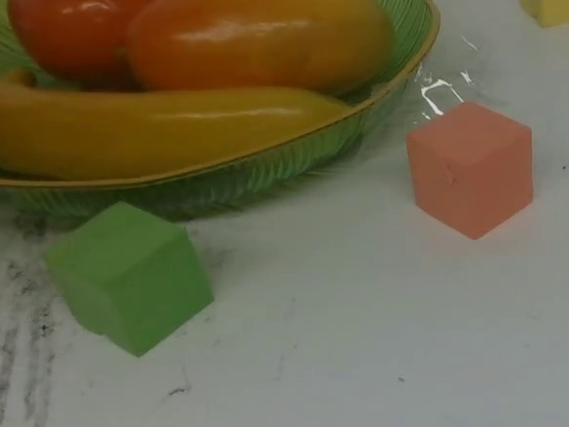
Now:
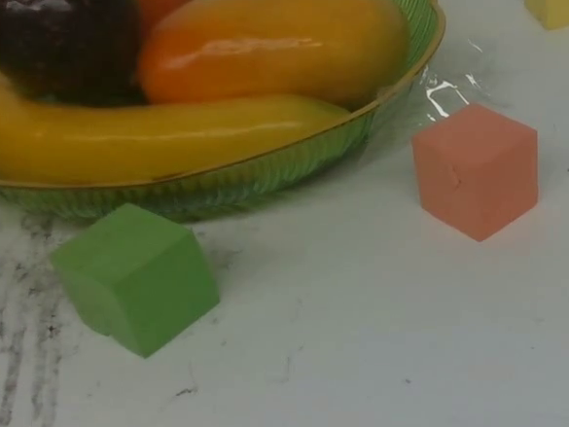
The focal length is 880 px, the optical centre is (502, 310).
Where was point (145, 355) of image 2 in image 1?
[138, 354]
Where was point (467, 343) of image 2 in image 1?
[461, 342]
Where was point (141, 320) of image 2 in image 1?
[134, 319]
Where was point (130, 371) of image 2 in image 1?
[123, 370]
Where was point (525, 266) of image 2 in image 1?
[520, 264]
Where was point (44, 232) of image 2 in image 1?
[37, 232]
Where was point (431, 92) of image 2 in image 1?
[426, 91]
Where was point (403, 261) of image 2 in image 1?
[397, 259]
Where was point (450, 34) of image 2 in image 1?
[445, 32]
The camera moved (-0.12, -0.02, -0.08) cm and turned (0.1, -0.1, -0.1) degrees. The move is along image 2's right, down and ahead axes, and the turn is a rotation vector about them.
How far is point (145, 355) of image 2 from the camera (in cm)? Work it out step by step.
In image 1: (138, 354)
Lens distortion: small
With the camera's turn undone = (138, 354) rotated by (-0.1, 0.1, 0.1) degrees = (140, 355)
Shift in x = 140 − 145 = -5 px, too small to triangulate
Estimated depth ≈ 31.2 cm
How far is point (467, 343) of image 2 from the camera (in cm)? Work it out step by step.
In image 1: (461, 342)
Lens distortion: small
With the camera's turn undone = (461, 342) rotated by (-0.1, 0.1, 0.1) degrees = (462, 343)
Shift in x = 462 − 467 = -5 px, too small to triangulate
Estimated depth ≈ 30.8 cm
